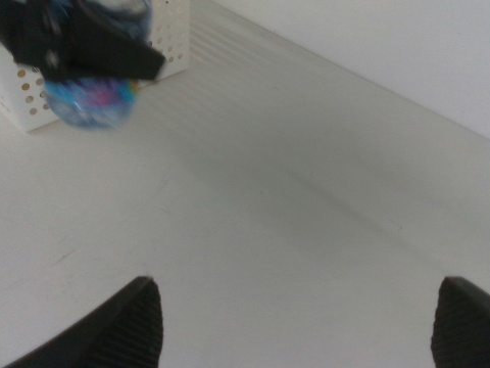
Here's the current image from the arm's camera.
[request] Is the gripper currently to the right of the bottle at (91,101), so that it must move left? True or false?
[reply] True.
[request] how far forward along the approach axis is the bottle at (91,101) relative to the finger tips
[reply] Around 19.6 cm.
